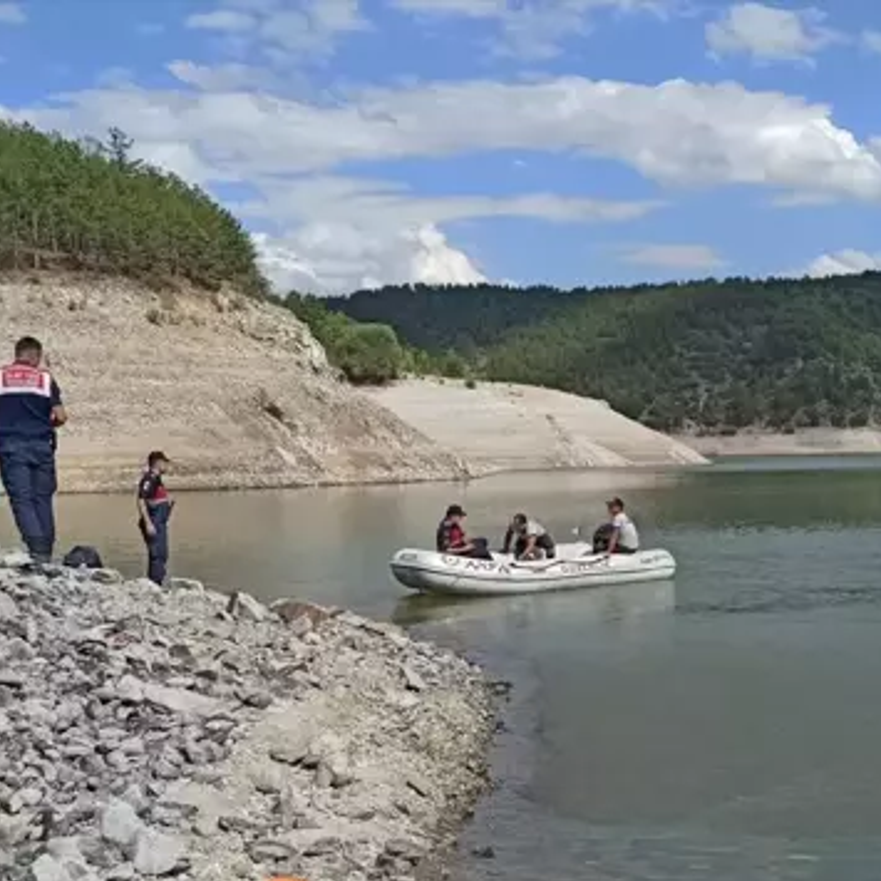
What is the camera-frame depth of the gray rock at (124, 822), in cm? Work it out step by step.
Edges: (122, 800), (122, 846)
Real span across the view: about 27.2 cm
Span in pixels = 846 - 800 = 46 px
Focal length: about 1450 px
Distance from the camera = focal length * real span / span in pixels = 1450 * 27.2 / 46 = 857.4 cm
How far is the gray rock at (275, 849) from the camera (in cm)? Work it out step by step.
Edges: (247, 847), (297, 853)
Real span across the view: about 33.0 cm
Span in pixels = sqrt((297 - 247)^2 + (853 - 847)^2) = 50 px
Distance from the camera = focal length * real span / span in pixels = 1450 * 33.0 / 50 = 957.0 cm
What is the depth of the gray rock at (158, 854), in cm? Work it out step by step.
Edges: (132, 851), (185, 851)
Real span across the view: about 31.2 cm
Span in pixels = 185 - 132 = 53 px
Distance from the camera = focal length * real span / span in pixels = 1450 * 31.2 / 53 = 853.6 cm
